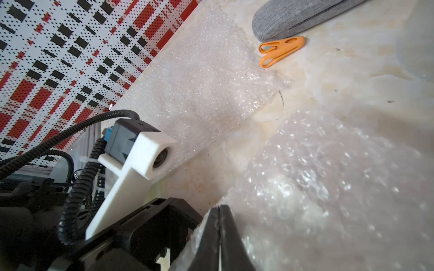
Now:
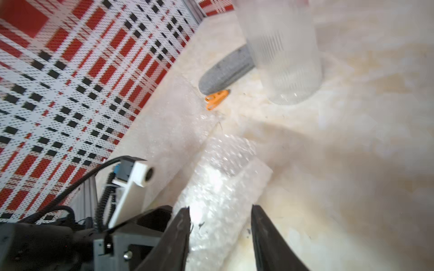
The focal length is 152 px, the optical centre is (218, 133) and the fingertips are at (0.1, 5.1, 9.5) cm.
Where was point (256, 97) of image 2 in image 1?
[367, 60]
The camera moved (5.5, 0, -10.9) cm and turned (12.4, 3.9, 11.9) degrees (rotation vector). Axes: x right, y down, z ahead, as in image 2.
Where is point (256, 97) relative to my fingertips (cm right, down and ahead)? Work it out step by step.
In image 1: (367, 60)
Lens distortion: small
Corrected for the turn = (367, 60) rotated by (-12.4, -3.9, -11.9) degrees = (324, 76)
Shift in x = 324 − 256 = 68 px
Pixels from centre = 324 − 218 = 106 px
Depth = (focal length × move right − pixels from centre × move ahead) / shift = (152 × 5.5 − 106 × (-10.9)) / 68 = (836 − (-1155.4)) / 68 = 1991.4 / 68 = 29.3 cm
Right of the camera ≈ 7.5 cm
Down from the camera ≈ -6.4 cm
Offset = (right, down, depth) − fingertips = (7.5, -6.4, 29.3) − (0.1, 5.1, 9.5) = (7.4, -11.5, 19.8) cm
Between the fingers? no
